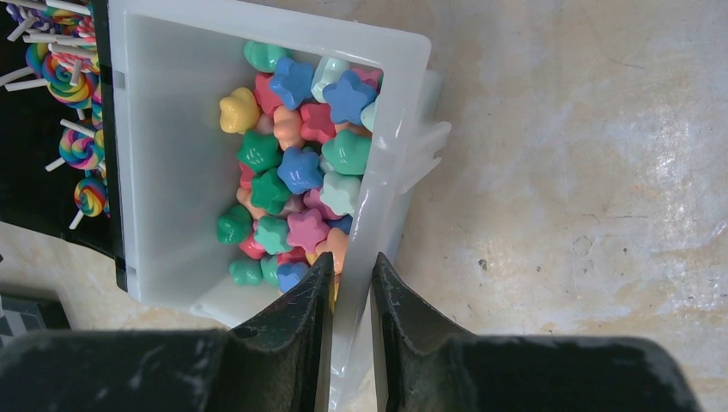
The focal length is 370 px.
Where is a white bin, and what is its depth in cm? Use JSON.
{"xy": [178, 38], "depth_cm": 15.4}
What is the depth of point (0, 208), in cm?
22.1
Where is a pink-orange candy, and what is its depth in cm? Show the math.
Location: (244, 193)
Opposite edges: (238, 188), (260, 217)
Size in the image = √((260 - 238)² + (217 - 188)²) = 36 px
Real size ≈ 2.2 cm
Distance from the camera = focal length × real size / size in the image = 370 × 2.2 / 36 = 22.6 cm
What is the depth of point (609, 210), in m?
0.16
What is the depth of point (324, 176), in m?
0.18
